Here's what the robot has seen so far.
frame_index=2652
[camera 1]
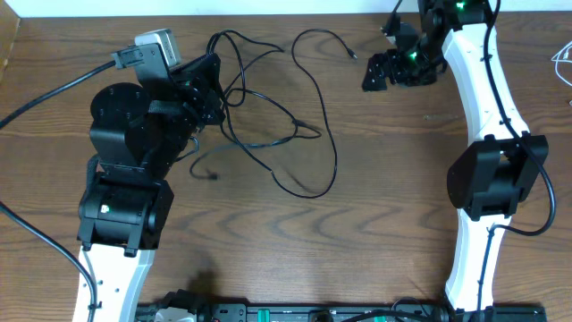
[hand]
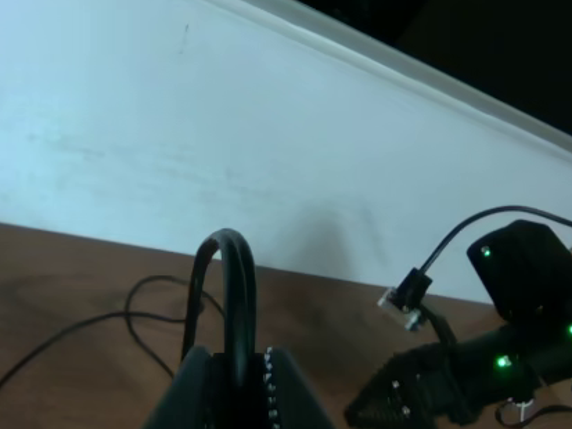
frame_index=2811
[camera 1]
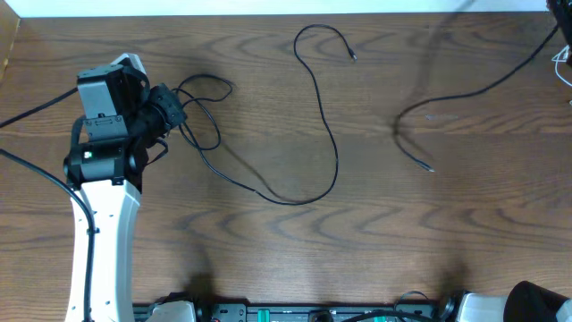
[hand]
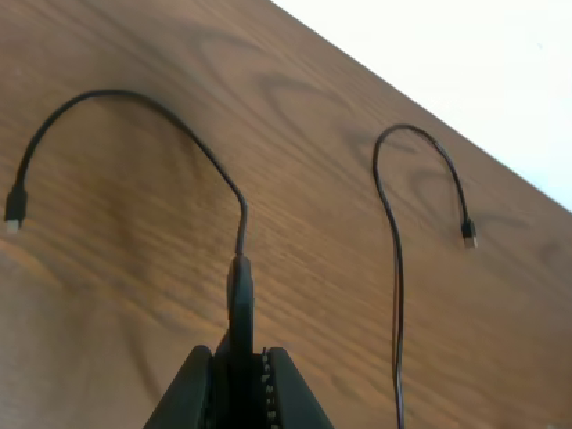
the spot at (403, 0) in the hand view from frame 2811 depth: 45.1 cm.
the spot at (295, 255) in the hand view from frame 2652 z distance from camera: 75.7 cm.
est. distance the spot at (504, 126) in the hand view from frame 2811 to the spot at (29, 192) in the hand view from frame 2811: 53.0 cm.
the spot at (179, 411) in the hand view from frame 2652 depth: 6.6 cm.
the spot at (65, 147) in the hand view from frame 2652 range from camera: 49.7 cm.
